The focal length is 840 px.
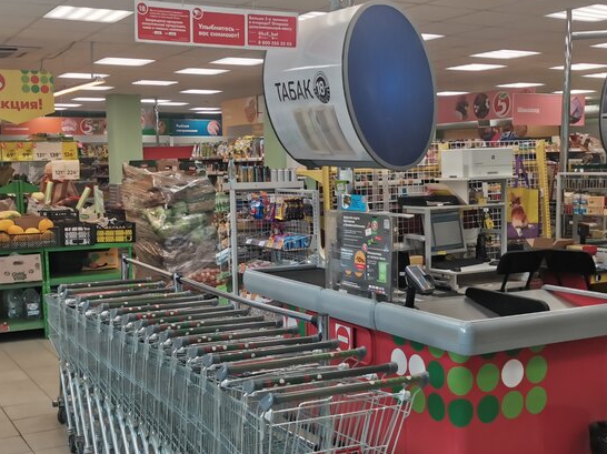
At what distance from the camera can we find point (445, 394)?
4248 mm

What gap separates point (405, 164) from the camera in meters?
3.59

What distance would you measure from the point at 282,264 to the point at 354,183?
2.81 feet

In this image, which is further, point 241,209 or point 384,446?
point 241,209

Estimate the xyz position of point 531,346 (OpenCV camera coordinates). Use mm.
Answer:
(1164, 613, 4241)

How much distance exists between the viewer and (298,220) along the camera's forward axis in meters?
7.09

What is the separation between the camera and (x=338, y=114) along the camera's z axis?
337cm

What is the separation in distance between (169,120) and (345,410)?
22.0 metres

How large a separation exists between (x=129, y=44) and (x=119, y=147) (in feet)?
21.0

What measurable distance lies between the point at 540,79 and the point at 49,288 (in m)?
11.1

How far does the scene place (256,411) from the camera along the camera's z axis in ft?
9.62

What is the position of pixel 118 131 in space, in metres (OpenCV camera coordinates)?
(-3.86, -1.98, 17.64)

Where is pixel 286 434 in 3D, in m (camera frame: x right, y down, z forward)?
(-0.06, 0.74, 2.96)

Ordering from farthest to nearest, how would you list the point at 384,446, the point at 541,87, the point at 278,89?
the point at 541,87, the point at 278,89, the point at 384,446

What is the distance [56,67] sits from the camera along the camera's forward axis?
13317 millimetres

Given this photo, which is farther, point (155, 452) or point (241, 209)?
point (241, 209)

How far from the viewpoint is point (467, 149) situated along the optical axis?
7.06m

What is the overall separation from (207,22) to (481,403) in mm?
3427

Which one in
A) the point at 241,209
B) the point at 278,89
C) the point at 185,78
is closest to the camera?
the point at 278,89

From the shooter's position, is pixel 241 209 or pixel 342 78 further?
pixel 241 209

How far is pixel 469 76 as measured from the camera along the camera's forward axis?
1550cm

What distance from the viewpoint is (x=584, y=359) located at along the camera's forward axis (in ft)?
14.9

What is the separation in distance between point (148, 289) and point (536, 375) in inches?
93.9
